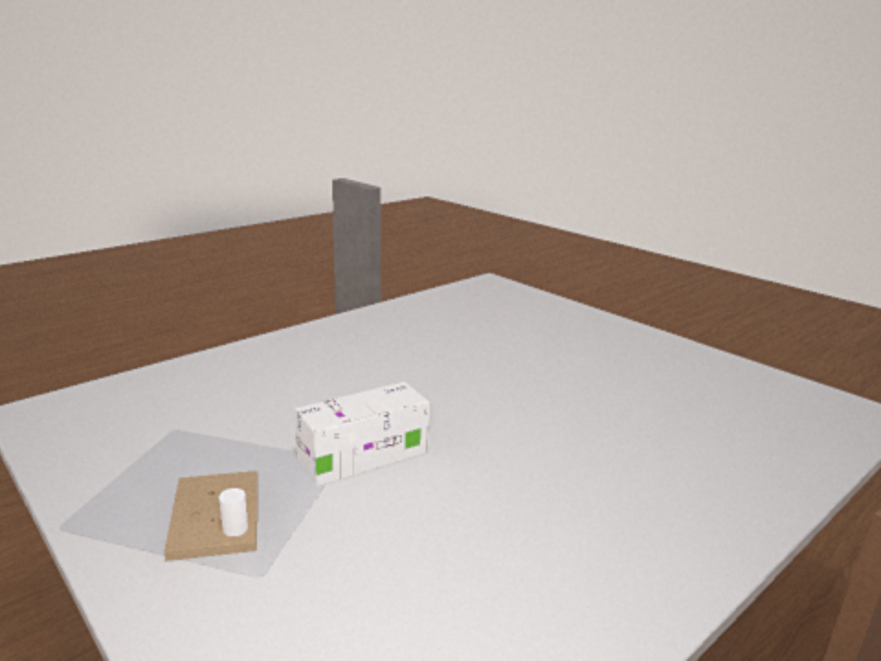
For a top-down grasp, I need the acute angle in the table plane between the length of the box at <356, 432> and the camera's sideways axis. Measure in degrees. Approx. 32°.
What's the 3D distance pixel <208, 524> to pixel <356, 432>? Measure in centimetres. Approx. 26.2 centimetres.
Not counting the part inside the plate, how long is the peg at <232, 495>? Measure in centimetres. Approx. 5.6 centimetres.
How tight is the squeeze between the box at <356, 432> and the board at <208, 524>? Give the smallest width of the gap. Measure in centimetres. Approx. 7.6 centimetres.
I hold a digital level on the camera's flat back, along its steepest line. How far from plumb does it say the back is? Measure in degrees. Approx. 23°.
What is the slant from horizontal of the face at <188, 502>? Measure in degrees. Approx. 0°.
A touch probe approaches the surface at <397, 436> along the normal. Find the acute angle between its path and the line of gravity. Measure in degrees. Approx. 90°.
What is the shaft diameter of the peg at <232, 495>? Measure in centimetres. Approx. 3.5 centimetres.
